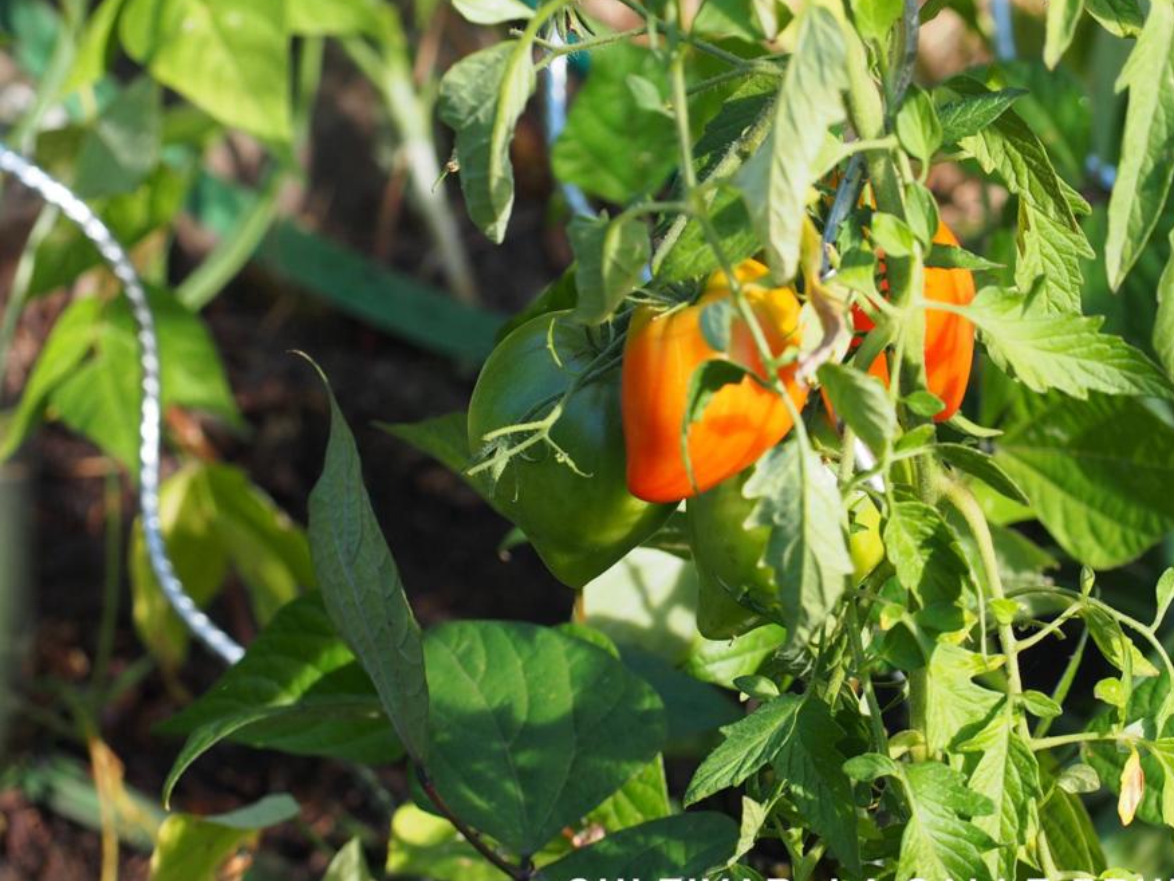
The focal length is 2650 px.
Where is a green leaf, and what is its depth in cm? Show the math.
Pixel: (366, 588)
Edge pixels: (322, 373), (418, 760)
Apparent size = √((418 - 322)² + (760 - 373)²) = 399 px
Physical size ≈ 12.1 cm
Depth = focal length × physical size / apparent size = 2650 × 12.1 / 399 = 80.4 cm
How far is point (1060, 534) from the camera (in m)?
0.97
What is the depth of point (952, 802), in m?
0.69
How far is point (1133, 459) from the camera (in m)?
0.96
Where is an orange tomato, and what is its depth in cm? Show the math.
Pixel: (727, 405)
Edge pixels: (643, 499), (765, 270)
Apparent size = √((765 - 643)² + (499 - 270)²) = 259 px
Physical size ≈ 6.9 cm
Depth = focal length × physical size / apparent size = 2650 × 6.9 / 259 = 70.6 cm
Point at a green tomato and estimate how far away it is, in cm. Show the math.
Pixel: (580, 433)
Edge pixels: (524, 322), (597, 574)
Apparent size = √((597 - 524)² + (574 - 322)²) = 262 px
Physical size ≈ 7.3 cm
Depth = focal length × physical size / apparent size = 2650 × 7.3 / 262 = 73.8 cm
